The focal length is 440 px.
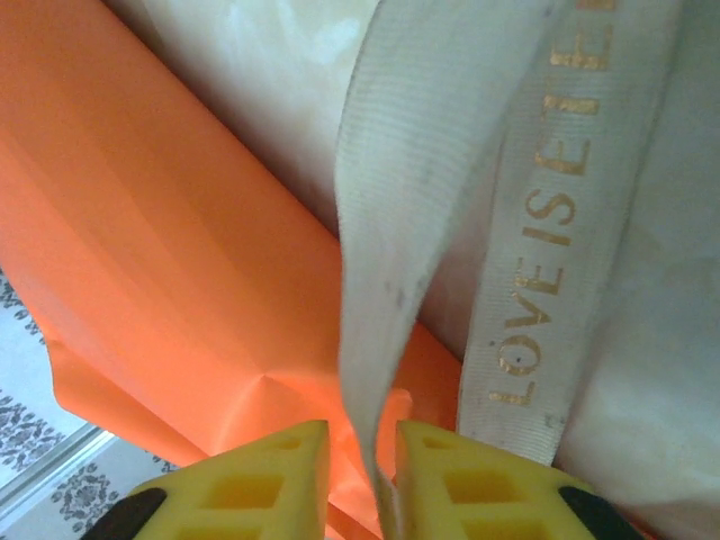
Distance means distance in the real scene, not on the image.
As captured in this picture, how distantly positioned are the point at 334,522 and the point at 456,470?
3.83 inches

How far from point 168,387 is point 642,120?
5.04 inches

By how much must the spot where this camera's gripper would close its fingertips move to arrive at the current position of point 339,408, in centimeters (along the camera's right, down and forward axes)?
(-0.6, 0.1, 2.5)

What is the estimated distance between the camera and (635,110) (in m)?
0.069

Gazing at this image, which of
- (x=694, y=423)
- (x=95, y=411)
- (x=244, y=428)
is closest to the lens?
(x=694, y=423)

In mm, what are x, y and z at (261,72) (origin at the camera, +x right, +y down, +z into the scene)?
(-28, -58, 125)

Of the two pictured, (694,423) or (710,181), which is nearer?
(710,181)

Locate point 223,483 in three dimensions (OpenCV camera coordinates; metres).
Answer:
(-0.021, 0.032, 0.068)

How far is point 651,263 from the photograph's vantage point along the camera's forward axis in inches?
3.22

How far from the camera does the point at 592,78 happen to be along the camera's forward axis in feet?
0.232

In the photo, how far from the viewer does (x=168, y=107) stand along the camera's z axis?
133 mm

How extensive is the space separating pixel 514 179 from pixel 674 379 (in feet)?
0.179

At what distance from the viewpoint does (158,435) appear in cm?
16.4

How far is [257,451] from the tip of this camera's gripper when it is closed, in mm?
26

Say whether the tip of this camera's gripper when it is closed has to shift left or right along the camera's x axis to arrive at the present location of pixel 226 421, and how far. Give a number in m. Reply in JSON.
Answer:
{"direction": "left", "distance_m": 0.037}

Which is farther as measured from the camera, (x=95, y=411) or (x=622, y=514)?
(x=95, y=411)

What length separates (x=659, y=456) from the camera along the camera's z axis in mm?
108

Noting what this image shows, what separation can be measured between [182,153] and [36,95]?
0.146 feet

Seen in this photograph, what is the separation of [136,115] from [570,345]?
133mm

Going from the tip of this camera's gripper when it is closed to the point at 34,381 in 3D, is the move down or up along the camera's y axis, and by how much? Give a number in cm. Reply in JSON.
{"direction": "down", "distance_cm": 10.5}

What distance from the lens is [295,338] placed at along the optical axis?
0.368 ft

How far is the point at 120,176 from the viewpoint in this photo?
120 mm

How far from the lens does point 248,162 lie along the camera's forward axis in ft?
0.451

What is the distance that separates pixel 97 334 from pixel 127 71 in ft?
0.264

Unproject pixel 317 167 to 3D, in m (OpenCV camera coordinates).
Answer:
(-0.013, -0.032, 0.133)

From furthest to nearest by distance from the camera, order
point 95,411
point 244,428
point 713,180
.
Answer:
point 95,411 > point 244,428 > point 713,180

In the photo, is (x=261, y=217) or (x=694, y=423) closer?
(x=694, y=423)
